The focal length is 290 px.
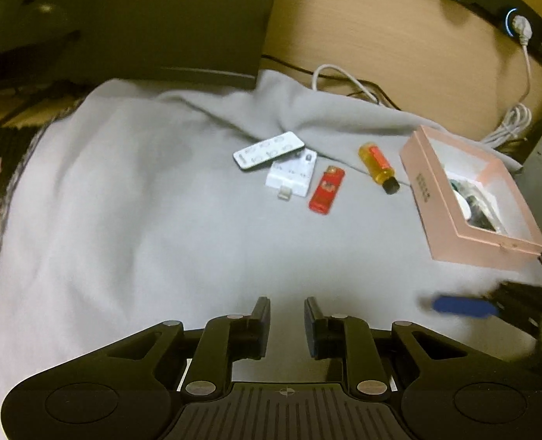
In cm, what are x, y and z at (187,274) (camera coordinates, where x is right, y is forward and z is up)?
(-7.3, 24.7, -4.7)

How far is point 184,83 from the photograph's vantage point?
0.349 meters

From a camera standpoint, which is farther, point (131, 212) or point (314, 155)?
point (314, 155)

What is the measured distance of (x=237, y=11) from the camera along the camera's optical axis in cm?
26.9

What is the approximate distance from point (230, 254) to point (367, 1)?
428mm

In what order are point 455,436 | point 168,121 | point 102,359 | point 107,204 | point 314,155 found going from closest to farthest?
point 455,436
point 102,359
point 107,204
point 168,121
point 314,155

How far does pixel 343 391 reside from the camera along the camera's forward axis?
59 millimetres

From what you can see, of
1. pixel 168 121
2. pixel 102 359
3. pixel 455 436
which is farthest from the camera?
pixel 168 121

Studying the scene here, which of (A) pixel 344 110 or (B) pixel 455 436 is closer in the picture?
(B) pixel 455 436

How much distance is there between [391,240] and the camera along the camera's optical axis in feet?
1.052

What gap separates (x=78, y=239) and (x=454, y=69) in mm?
609

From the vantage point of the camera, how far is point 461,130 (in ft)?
1.609

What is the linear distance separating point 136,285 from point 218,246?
0.279 ft

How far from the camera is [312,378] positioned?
0.673 feet

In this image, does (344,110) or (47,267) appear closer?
(47,267)

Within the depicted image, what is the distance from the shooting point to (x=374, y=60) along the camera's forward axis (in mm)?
422

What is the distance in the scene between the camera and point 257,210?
311 millimetres

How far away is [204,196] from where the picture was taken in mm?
308

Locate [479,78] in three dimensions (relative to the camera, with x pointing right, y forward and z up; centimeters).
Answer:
(38.6, 40.1, 27.6)

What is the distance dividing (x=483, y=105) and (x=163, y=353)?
64.2 cm

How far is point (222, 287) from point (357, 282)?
130 mm

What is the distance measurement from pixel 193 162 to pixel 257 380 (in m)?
0.250

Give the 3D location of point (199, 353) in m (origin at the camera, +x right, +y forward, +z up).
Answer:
(-0.020, 0.074, -0.037)
